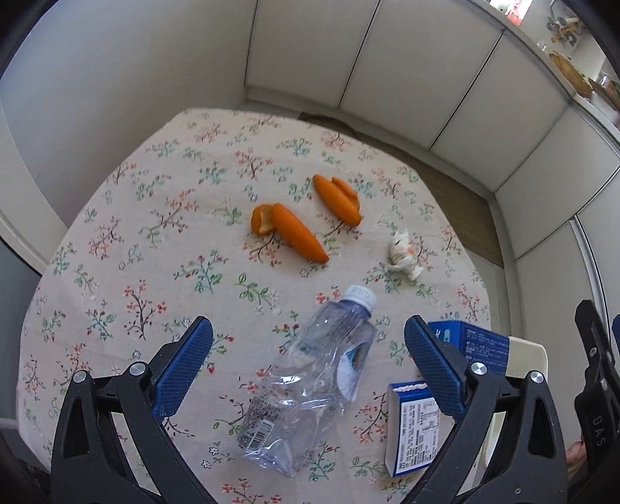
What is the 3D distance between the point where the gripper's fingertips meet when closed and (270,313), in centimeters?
9.9

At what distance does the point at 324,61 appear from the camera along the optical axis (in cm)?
64.1

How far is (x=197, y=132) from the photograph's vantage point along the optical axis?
314 mm

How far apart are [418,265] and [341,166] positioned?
0.175m

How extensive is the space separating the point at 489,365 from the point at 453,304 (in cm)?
10.0

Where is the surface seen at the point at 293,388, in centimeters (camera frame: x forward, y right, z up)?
(18.4, -1.5, -11.7)

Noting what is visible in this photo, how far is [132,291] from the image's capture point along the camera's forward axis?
190mm

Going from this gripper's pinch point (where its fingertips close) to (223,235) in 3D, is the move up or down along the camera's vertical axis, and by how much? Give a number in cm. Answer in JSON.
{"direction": "up", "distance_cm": 5.4}

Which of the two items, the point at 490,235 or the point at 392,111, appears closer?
the point at 392,111

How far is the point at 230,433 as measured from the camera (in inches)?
6.15

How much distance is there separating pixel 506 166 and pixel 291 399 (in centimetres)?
113.8

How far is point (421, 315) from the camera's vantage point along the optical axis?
0.838 ft

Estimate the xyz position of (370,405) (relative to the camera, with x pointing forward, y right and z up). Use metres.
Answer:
(0.194, 0.059, -0.148)

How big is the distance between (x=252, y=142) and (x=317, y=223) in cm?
15.8

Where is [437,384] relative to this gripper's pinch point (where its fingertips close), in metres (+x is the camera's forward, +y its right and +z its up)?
(-0.061, 0.047, -0.014)

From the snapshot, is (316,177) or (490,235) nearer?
(316,177)

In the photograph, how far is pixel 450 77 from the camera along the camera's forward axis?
542 mm

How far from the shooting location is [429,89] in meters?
0.615

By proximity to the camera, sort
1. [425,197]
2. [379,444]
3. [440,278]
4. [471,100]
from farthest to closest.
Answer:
[471,100] → [425,197] → [440,278] → [379,444]

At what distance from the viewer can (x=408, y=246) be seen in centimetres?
26.4

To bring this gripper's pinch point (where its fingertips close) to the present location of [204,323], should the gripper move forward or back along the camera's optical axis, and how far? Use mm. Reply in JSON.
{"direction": "back", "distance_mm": 35}

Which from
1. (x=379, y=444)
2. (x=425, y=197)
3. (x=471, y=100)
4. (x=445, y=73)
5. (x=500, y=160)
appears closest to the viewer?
(x=379, y=444)

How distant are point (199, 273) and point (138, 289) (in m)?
0.069

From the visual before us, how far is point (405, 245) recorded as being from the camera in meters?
0.266

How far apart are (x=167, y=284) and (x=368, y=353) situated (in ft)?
0.692

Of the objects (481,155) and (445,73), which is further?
(481,155)

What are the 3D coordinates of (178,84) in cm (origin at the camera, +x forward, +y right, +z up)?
(43.2, -34.2, 43.6)
